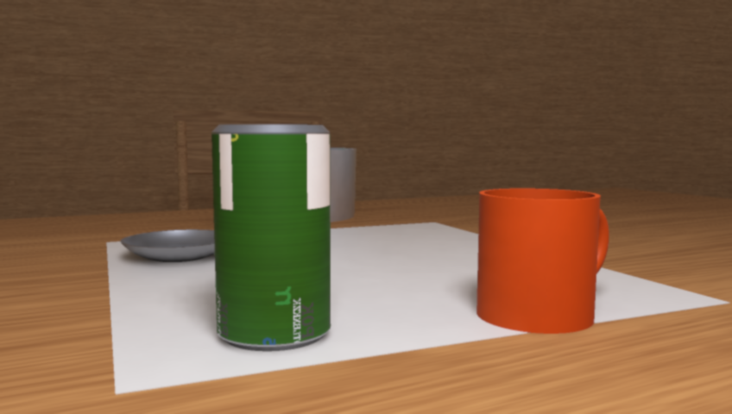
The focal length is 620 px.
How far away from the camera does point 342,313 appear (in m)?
0.41

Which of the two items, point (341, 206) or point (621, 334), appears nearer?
point (621, 334)

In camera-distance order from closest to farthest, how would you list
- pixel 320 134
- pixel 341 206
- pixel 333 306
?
pixel 320 134 < pixel 333 306 < pixel 341 206

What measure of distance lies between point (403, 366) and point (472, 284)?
0.18 m

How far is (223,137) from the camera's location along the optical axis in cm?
32.9

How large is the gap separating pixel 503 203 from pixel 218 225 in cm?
16.6

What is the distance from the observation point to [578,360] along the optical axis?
0.33 metres

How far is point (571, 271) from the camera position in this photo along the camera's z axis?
36.7cm

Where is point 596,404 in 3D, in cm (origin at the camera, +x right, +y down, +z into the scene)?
(10.2, 8.7, 27.5)

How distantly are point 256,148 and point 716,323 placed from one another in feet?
1.00

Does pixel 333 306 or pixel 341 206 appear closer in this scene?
pixel 333 306

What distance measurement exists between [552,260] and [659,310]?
111 millimetres

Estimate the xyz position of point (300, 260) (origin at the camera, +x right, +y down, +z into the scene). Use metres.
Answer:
(-0.035, 0.029, 0.335)

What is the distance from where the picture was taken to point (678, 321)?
396 mm

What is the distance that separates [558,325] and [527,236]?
0.184ft

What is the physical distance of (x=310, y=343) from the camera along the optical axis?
1.140 feet

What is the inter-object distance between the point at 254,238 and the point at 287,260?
0.070ft

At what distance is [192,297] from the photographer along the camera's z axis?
449 millimetres

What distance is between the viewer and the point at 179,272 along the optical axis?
530 millimetres

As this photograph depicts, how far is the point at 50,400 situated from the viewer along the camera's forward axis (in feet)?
0.91

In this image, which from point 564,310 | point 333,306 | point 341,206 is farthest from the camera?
point 341,206

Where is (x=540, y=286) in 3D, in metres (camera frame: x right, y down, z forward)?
(0.103, 0.047, 0.367)
